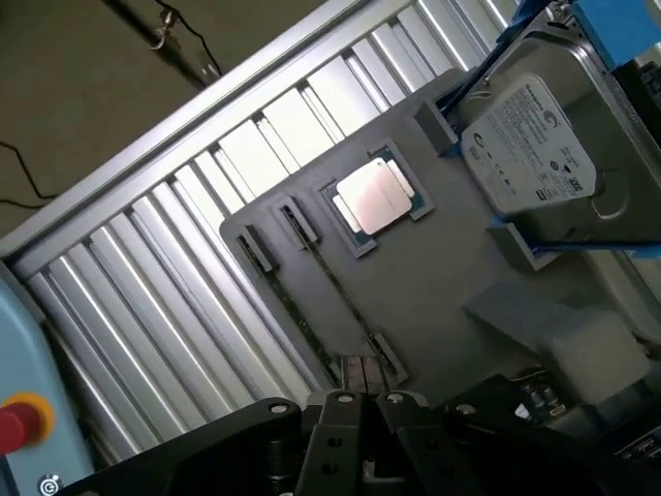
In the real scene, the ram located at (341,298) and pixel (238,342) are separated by 9 cm, point to point.
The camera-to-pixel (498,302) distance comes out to 25 cm.
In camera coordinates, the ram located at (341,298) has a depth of 29 cm.
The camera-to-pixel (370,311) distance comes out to 29 cm.
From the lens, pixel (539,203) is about 22 cm away.
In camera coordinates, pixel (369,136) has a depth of 29 cm.
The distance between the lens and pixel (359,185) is 27 cm.
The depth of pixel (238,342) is 30 cm.
